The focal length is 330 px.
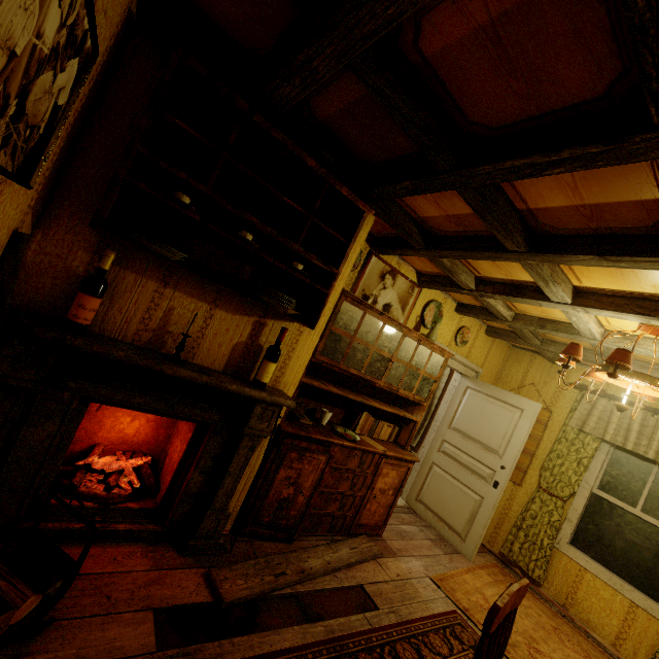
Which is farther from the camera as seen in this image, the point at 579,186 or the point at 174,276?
the point at 174,276

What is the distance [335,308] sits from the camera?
2.84 metres

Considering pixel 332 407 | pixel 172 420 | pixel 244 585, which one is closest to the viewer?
pixel 244 585

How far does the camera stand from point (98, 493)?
2.20 m

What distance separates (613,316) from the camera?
8.05 ft

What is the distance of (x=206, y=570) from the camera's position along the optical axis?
2.21 meters

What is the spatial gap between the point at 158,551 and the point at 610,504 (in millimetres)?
4868

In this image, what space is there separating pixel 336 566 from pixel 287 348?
6.24 ft

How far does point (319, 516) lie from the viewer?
312cm

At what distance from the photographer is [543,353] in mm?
4555

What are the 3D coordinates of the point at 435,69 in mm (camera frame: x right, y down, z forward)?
(425, -1046, 1326)

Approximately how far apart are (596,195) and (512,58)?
825 mm

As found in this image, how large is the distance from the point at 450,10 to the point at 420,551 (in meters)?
4.51

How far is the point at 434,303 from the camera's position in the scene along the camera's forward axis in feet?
13.5

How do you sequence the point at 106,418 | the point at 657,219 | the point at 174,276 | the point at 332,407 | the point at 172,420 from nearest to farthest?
the point at 657,219, the point at 174,276, the point at 106,418, the point at 172,420, the point at 332,407

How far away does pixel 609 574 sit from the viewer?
12.1 ft

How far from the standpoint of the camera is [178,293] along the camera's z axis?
206 cm

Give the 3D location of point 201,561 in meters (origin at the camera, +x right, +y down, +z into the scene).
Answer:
(-0.88, 1.60, 2.27)

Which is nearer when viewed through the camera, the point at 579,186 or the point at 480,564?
the point at 579,186

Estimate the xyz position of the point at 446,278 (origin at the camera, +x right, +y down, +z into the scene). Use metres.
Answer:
(1.28, -0.56, 3.62)

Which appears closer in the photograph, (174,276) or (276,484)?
(174,276)

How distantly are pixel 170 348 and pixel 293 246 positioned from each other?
3.35 ft

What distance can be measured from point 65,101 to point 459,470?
505 cm
